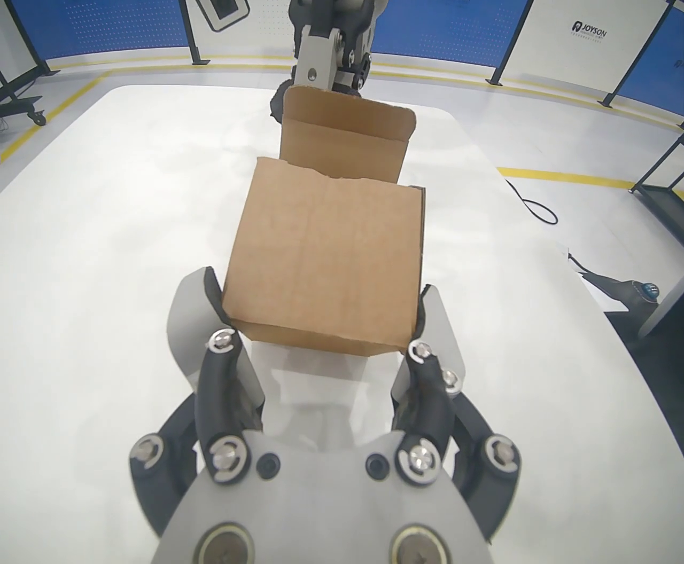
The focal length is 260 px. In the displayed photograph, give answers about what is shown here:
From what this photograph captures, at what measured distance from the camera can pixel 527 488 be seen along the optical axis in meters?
0.14

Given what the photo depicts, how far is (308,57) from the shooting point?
5.41 inches

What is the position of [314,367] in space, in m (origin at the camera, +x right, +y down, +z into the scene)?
(-0.008, 0.053, 0.168)

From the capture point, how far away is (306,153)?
13.7 centimetres

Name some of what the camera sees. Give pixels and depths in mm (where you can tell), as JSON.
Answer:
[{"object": "carton", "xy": [326, 257], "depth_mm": 108}, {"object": "black cable", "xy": [534, 209]}]

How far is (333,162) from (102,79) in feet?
10.57

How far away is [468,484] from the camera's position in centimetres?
6.4

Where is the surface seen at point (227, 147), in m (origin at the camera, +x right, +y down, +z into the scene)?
(-0.124, -0.174, 0.314)

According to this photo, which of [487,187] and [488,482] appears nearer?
[488,482]

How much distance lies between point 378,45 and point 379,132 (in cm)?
314.1

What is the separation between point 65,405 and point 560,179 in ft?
7.42

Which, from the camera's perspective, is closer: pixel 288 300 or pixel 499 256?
pixel 288 300

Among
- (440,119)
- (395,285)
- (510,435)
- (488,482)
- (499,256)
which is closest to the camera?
(488,482)

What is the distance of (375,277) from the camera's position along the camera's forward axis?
10.6 centimetres

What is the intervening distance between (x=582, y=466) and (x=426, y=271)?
0.17 metres

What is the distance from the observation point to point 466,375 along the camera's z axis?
0.18m

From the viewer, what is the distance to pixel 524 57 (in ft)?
7.86

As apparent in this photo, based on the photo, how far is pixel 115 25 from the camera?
6.399 ft
